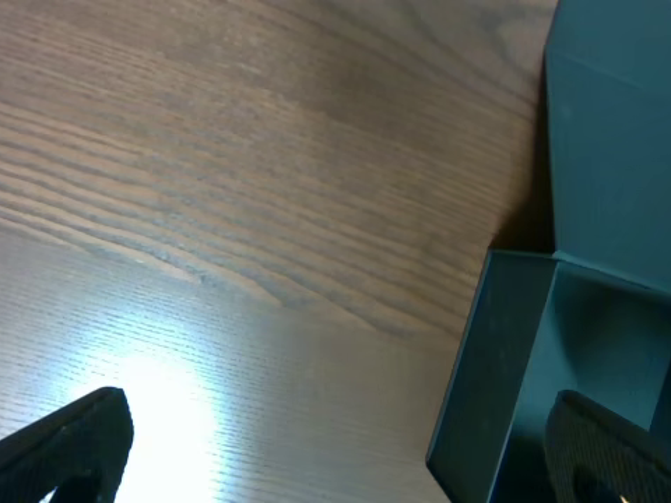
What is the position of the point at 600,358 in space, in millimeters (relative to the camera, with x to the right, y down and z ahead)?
(226, 91, 385)

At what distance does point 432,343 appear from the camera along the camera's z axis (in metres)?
0.36

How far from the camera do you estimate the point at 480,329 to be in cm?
34.6

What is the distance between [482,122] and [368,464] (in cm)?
28.3

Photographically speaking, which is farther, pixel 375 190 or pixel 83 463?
pixel 375 190

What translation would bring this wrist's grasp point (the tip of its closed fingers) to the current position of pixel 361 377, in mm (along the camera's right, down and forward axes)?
(21, 64, 255)

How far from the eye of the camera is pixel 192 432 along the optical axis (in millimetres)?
330

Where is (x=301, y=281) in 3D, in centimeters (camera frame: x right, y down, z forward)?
(-2.5, 2.2, 33.7)

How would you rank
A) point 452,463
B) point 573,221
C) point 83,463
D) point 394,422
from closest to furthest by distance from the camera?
point 83,463 < point 573,221 < point 452,463 < point 394,422

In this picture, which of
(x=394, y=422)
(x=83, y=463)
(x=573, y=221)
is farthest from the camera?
(x=394, y=422)

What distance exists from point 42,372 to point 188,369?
97 millimetres

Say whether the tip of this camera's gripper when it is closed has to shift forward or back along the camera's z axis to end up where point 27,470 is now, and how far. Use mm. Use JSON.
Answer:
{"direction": "back", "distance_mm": 30}

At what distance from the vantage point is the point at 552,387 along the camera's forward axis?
37.8 cm

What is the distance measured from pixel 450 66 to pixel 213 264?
0.23 metres

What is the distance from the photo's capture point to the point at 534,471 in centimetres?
37.9

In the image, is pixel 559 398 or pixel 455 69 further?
pixel 455 69

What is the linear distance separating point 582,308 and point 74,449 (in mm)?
392

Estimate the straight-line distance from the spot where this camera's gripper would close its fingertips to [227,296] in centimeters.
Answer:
24.5

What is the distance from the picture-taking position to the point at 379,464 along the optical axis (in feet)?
1.17

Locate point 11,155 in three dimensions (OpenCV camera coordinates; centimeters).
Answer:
(-21.4, -6.3, 29.7)

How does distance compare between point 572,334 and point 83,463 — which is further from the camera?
point 572,334

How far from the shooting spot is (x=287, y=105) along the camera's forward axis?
326mm

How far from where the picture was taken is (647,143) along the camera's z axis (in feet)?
1.14

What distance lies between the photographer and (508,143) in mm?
358

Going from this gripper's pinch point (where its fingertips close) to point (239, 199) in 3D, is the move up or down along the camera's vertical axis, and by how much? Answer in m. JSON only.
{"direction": "up", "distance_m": 0.071}

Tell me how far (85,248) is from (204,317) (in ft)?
0.31

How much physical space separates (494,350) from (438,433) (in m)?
0.09
